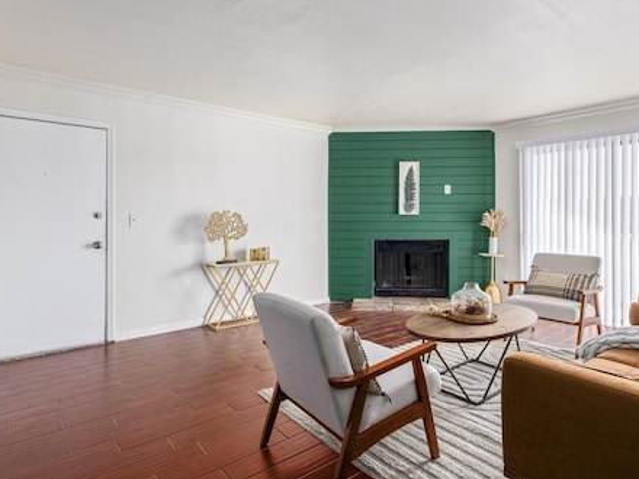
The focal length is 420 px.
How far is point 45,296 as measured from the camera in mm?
3807

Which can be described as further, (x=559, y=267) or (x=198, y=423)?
(x=559, y=267)

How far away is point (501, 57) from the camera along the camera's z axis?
9.74 ft

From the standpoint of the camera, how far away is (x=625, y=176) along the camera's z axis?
4.15m

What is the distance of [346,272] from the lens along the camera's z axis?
5.69m

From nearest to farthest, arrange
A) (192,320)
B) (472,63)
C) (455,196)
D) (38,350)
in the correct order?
(472,63), (38,350), (192,320), (455,196)

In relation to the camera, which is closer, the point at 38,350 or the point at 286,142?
the point at 38,350

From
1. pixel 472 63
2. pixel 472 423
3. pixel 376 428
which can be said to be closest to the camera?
pixel 376 428

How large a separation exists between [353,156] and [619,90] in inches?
121

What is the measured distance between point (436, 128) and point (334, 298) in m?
2.67

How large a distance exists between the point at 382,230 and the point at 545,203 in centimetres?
205

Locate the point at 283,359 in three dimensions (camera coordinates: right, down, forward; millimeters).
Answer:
(-161, 563, 2034)

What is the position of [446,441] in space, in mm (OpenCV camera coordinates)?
(669, 1052, 2188)

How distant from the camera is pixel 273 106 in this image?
15.1ft

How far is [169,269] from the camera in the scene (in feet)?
14.6

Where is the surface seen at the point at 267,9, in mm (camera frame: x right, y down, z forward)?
(-292, -1332, 2374)

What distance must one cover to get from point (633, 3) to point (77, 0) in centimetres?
309

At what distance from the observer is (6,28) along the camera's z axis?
9.07 feet

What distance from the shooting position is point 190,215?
4.57 meters

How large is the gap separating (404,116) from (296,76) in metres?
1.84

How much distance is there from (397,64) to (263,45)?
1.04m

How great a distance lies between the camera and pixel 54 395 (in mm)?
3013

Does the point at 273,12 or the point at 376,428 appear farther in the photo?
the point at 273,12
